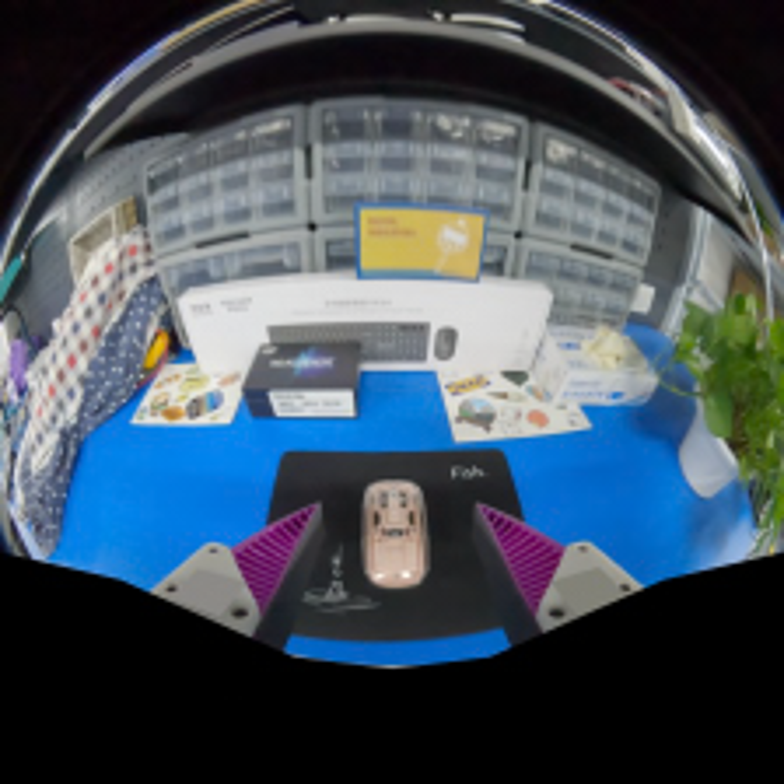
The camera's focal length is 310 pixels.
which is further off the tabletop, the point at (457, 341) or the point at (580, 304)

It's the point at (580, 304).

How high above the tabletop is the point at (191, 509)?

It's 0.0 inches up.

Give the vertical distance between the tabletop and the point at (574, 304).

It's 3.9 inches up.

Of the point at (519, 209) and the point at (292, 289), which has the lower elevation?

The point at (292, 289) is lower.

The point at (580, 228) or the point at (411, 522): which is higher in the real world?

It's the point at (580, 228).

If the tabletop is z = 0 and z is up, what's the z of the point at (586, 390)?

It's 1.2 inches up.

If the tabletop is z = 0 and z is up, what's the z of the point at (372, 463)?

Its height is 0.0 inches.

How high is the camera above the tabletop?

The camera is at 11.3 inches.

